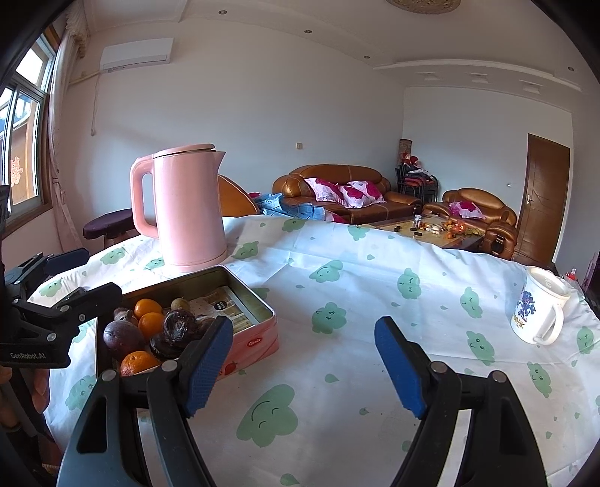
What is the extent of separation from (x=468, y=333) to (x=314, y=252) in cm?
30.8

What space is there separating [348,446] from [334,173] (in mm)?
3093

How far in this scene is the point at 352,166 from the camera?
3.183 metres

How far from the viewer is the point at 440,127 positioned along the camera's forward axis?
3.199 m

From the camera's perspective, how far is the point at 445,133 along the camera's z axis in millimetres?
3168

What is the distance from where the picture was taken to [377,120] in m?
3.384

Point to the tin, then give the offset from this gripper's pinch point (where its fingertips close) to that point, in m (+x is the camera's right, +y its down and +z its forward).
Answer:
(259, 339), offset (-0.045, 0.045, 0.090)

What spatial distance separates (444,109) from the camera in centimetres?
299.6

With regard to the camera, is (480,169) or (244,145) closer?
(244,145)

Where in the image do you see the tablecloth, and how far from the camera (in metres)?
[338,292], 0.355 metres

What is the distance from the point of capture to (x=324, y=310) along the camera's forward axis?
312 mm

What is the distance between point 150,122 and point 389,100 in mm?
3947

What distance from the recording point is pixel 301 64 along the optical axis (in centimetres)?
229.2

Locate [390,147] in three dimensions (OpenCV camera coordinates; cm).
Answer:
(167.0, -210.9, 377.6)

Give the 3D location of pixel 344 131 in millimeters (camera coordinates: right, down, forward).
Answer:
(641, -1934, 3100)

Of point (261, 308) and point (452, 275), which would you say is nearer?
point (261, 308)

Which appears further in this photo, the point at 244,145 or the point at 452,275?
the point at 244,145

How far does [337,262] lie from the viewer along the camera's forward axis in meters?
0.419

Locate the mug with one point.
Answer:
(540, 311)
